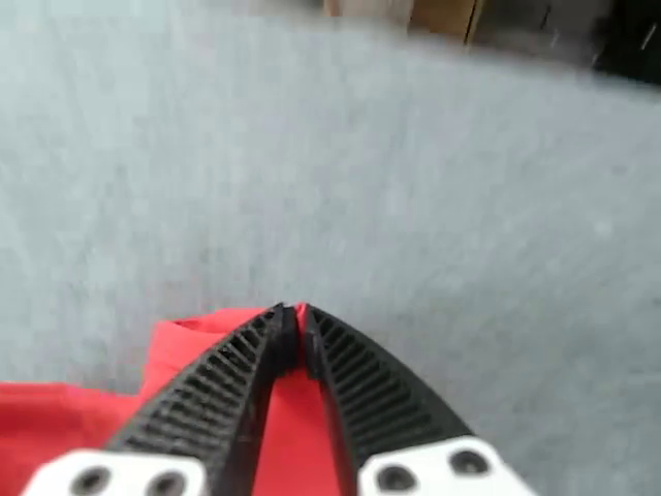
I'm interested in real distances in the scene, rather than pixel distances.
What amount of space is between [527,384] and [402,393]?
0.22 m

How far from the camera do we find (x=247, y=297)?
1.062ft

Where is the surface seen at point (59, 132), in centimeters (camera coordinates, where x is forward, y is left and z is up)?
(38.8, 21.8, 8.9)

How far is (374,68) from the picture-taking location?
1.197 ft

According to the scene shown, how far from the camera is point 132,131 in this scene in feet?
1.24

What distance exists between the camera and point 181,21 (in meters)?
0.41

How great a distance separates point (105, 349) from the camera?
12.72 inches

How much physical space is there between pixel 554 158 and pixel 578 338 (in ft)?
0.40

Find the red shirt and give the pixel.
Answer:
[294, 414]

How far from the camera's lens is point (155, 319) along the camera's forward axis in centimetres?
32.6

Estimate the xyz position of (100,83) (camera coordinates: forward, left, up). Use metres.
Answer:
(0.399, 0.189, 0.134)

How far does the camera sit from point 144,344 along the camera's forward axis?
322 millimetres

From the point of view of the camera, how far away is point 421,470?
7.3 centimetres

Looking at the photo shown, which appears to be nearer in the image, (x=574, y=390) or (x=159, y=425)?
(x=159, y=425)

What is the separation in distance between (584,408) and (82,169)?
0.39 metres

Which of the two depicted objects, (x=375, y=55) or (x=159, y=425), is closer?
(x=159, y=425)

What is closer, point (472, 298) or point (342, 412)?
point (342, 412)

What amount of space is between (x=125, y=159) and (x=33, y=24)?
18.8cm
